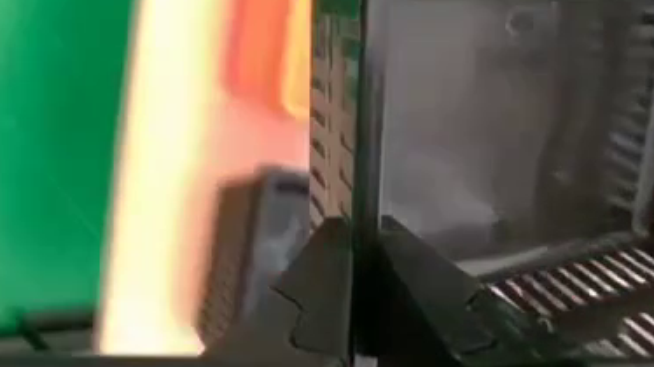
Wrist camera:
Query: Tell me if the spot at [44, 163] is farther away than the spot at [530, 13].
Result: Yes
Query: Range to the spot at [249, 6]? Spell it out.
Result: Twenty-eight centimetres
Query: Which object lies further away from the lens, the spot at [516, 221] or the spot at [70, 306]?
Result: The spot at [70, 306]
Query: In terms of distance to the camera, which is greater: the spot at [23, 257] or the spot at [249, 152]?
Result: The spot at [23, 257]
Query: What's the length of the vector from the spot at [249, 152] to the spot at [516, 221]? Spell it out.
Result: Sixteen centimetres
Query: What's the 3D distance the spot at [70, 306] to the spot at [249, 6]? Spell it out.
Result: Twenty-six centimetres
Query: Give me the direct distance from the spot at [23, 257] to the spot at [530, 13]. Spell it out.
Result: Thirty-five centimetres
